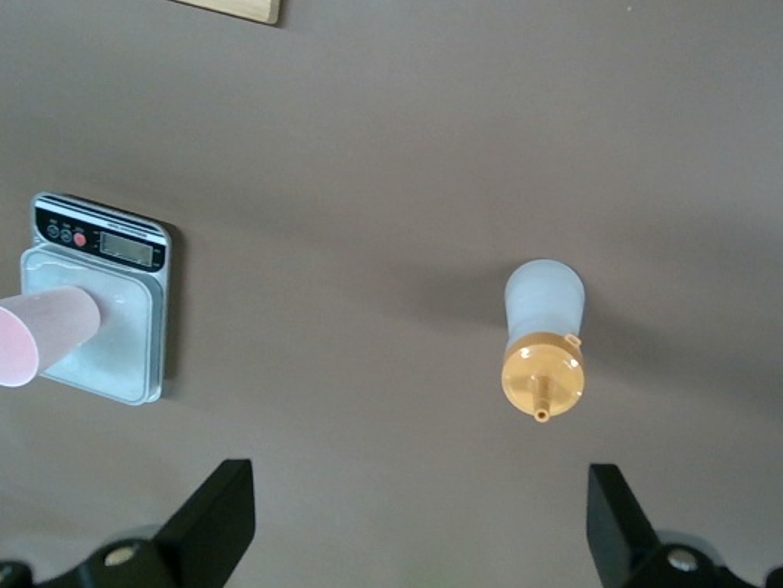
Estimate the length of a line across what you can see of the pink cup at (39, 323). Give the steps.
Real size ~ 6.8 cm
Edges: (34, 294), (48, 368)
Size in the image = sqrt((48 - 34)**2 + (368 - 294)**2) = 75 px
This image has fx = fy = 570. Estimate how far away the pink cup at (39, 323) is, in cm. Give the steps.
Distance from the camera = focal length * real size / size in the image = 570 * 6.8 / 75 = 51.7 cm
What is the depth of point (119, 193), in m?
0.555
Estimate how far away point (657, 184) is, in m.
0.469
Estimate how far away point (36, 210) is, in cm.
55.2
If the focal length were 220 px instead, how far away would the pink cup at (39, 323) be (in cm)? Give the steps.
Distance from the camera = focal length * real size / size in the image = 220 * 6.8 / 75 = 19.9 cm
